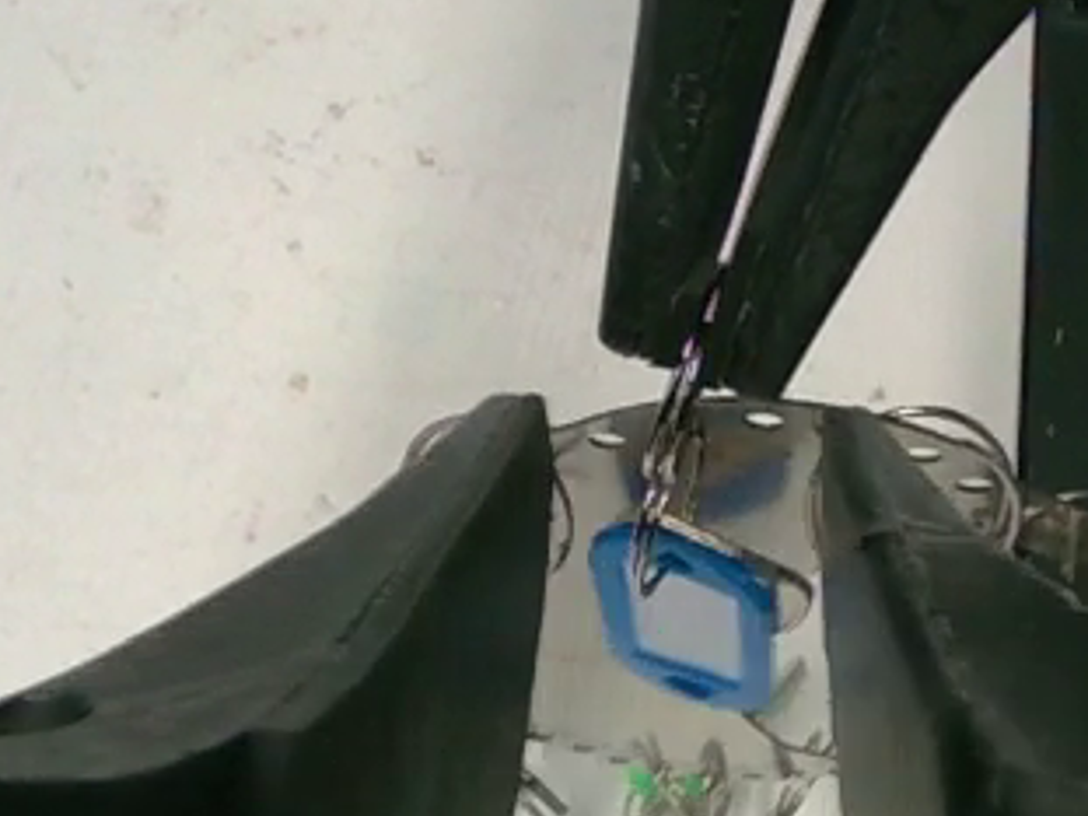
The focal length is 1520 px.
Operator: Compared to 9.5 mm, is the blue-capped key near 694,625 wider?
Robot: Yes
